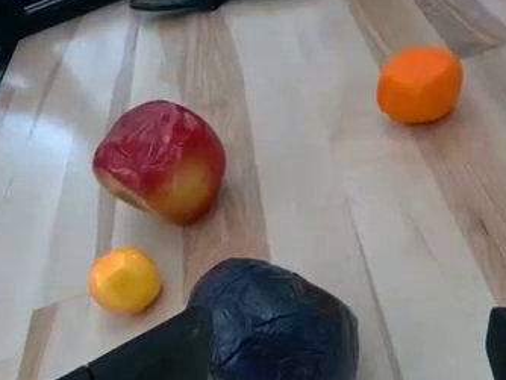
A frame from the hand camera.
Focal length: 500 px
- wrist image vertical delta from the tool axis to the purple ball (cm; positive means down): 2.6
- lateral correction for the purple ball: left
